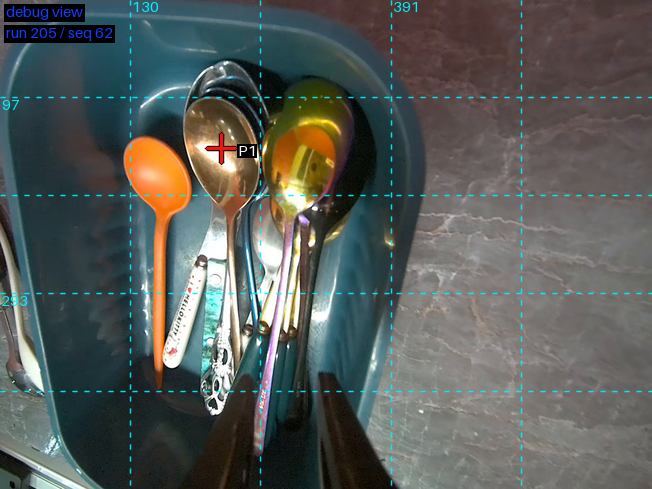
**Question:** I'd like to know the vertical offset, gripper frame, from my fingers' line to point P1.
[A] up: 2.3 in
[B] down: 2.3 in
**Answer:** A

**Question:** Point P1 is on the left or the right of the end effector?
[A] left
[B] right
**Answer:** A

